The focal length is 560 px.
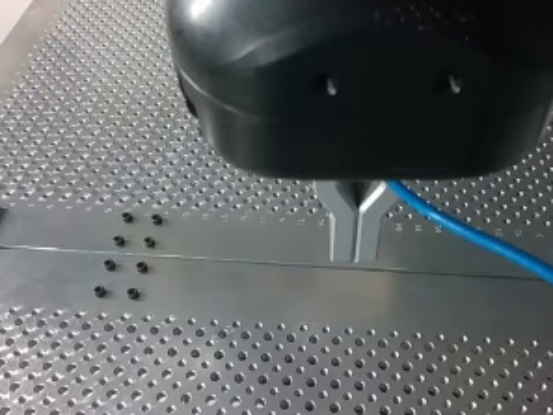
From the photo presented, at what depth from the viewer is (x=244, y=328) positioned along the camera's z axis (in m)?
0.50

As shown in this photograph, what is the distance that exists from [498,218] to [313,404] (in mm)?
276

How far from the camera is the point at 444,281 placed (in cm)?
52.3

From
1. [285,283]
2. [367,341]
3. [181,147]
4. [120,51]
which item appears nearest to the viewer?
[367,341]

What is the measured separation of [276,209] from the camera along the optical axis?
0.59 meters

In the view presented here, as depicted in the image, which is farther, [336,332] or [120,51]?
[120,51]

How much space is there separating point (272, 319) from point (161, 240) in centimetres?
14.4

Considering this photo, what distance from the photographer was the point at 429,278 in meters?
0.53

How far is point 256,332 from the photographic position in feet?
1.62

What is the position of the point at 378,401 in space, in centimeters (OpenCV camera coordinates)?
(8.3, 15.7, 44.9)

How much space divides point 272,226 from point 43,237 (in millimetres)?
225

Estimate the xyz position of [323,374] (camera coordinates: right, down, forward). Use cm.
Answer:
(3.9, 14.0, 46.5)

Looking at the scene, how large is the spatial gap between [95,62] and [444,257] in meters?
0.52

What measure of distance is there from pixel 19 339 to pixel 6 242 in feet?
0.38

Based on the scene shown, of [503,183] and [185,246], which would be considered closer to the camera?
[185,246]

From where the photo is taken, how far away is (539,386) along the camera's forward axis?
0.45 m

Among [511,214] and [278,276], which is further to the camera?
[511,214]

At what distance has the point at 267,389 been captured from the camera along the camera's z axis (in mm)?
458

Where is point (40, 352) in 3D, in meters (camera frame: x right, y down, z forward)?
(-0.200, 0.123, 0.490)

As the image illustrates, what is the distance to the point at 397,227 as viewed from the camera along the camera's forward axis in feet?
1.87

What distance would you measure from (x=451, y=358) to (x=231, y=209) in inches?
10.34

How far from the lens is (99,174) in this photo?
2.079 ft

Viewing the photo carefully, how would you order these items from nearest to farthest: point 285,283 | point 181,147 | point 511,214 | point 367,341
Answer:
1. point 367,341
2. point 285,283
3. point 511,214
4. point 181,147
